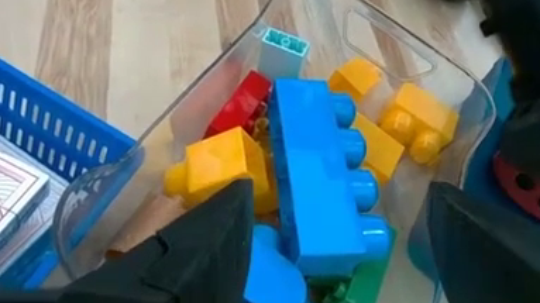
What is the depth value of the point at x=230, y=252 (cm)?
8.4 cm.
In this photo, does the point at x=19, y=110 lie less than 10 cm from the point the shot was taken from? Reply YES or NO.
NO.
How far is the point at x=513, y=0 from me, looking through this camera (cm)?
24.8 cm.
